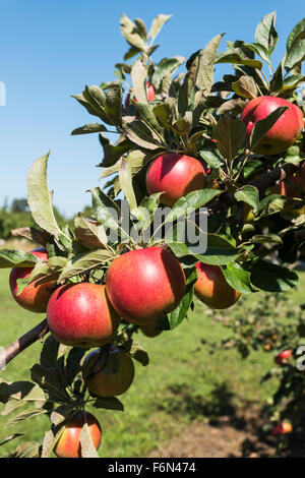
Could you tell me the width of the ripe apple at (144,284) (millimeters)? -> 72 mm.
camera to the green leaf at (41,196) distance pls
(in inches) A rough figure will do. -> 24 in.
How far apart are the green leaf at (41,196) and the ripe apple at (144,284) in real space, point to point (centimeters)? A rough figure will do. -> 15 cm.
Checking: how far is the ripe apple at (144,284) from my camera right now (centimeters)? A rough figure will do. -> 55 cm.
